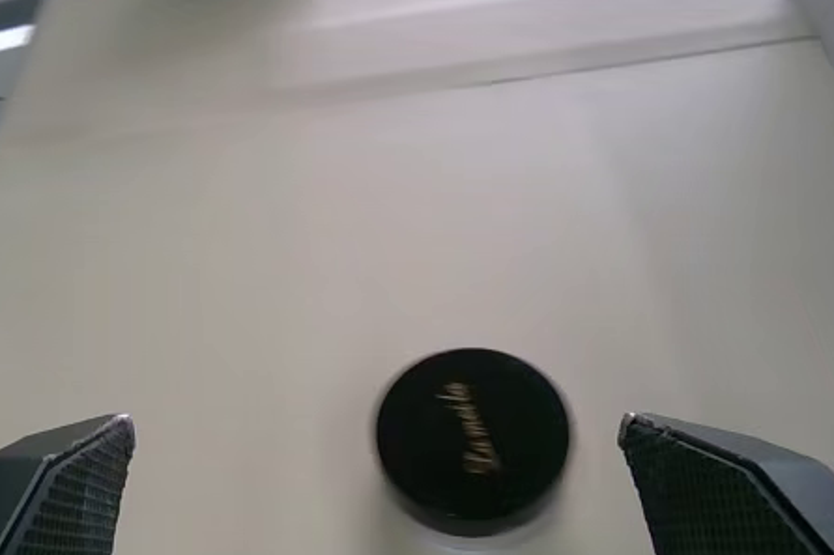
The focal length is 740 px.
Depth to the black compact at pixel (x=472, y=428), please.
(1) 190 millimeters
(2) 339 millimeters
(3) 605 millimeters
1
width of the black compact at pixel (x=472, y=428)?
(1) 69 millimeters
(2) 48 millimeters
2
